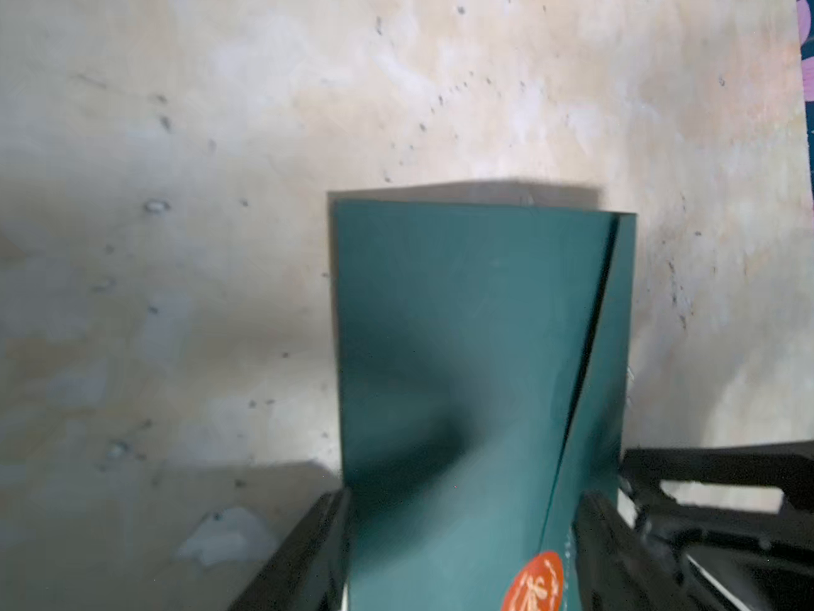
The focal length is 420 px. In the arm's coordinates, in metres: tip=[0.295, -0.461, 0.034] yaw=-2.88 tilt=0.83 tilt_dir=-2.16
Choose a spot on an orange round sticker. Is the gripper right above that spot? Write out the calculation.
Orange round sticker: pixel (536, 591)
Going straight down, the gripper lands at: (446, 497)
Offset right in the image ~ 0.032 m
Offset up in the image ~ -0.034 m
Image right, in the arm's axes = (cos(yaw), sin(yaw)) = (cos(-2.88), sin(-2.88)) = (-0.966, -0.259)
Image up, in the arm's axes = (-sin(yaw), cos(yaw)) = (0.259, -0.966)
Move = offset right * image right + offset up * image up = 0.032 * (-0.966, -0.259) + (-0.034) * (0.259, -0.966) = (-0.040, 0.025) m
Target = tip + move = (0.295, -0.461) + (-0.040, 0.025) = (0.255, -0.436) m
Length of the move = sqrt((-0.040)**2 + 0.025**2) = 0.047 m
Lined up (within 0.02 m)? 0.047 >= 0.02, so no
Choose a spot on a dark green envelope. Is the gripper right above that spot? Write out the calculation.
Dark green envelope: pixel (486, 297)
Going straight down, the gripper lands at: (446, 497)
Offset right in the image ~ 0.011 m
Offset up in the image ~ 0.046 m
Image right, in the arm's axes = (cos(yaw), sin(yaw)) = (cos(-2.88), sin(-2.88)) = (-0.966, -0.259)
Image up, in the arm's axes = (-sin(yaw), cos(yaw)) = (0.259, -0.966)
Move = offset right * image right + offset up * image up = 0.011 * (-0.966, -0.259) + 0.046 * (0.259, -0.966) = (0.001, -0.047) m
Target = tip + move = (0.295, -0.461) + (0.001, -0.047) = (0.296, -0.508) m
Length of the move = sqrt(0.001**2 + (-0.047)**2) = 0.047 m
Lined up (within 0.02 m)? 0.047 >= 0.02, so no
